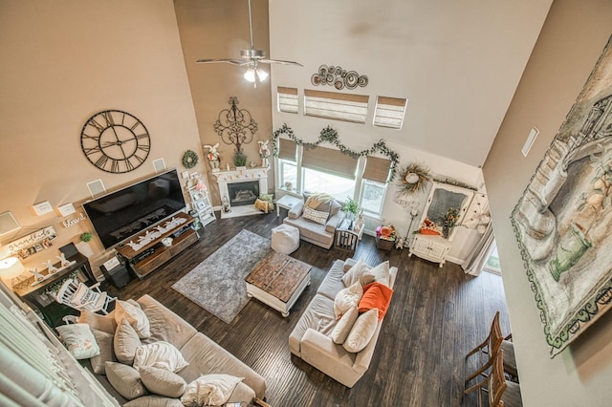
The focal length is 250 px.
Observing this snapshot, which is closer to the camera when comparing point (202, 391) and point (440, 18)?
point (202, 391)

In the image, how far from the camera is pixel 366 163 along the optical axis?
212 inches

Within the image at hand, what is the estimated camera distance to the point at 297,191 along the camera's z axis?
6.64 m

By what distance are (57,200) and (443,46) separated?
638 cm

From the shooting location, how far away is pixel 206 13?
4.69m

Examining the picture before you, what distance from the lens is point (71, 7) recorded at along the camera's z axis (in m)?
3.46

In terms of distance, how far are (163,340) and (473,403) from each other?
3994 millimetres

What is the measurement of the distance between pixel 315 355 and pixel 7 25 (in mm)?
5526

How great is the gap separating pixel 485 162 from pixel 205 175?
5.83 metres

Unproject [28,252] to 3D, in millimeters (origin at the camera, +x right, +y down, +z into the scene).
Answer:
(-3940, 698, 3596)

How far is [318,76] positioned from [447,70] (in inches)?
88.2

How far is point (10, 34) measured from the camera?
307 centimetres

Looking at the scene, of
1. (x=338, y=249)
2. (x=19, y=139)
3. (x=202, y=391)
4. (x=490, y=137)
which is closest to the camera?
(x=202, y=391)

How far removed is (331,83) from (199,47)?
2.66 m

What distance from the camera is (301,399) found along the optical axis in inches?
125

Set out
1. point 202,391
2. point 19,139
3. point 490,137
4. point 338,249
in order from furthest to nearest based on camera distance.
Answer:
point 338,249, point 490,137, point 19,139, point 202,391

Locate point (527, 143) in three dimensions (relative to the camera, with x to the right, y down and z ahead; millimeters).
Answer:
(2220, -599, 2543)

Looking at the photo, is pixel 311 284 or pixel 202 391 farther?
pixel 311 284

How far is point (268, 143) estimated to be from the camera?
20.3 ft

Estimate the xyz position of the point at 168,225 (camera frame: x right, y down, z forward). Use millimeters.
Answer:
(-2816, 461, 5203)

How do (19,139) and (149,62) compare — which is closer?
(19,139)

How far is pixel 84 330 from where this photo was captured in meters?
2.60

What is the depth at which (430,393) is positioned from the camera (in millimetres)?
3297
